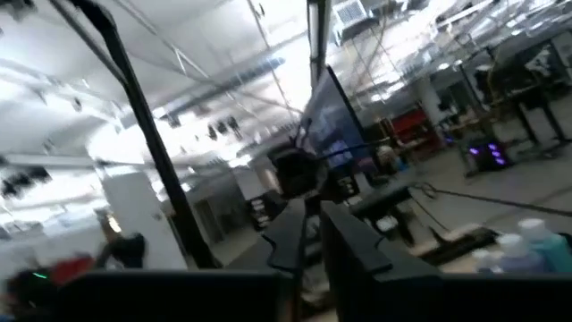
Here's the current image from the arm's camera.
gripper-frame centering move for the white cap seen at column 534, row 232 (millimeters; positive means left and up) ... (-335, -174)
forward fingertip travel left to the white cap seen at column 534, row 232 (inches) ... 9.5
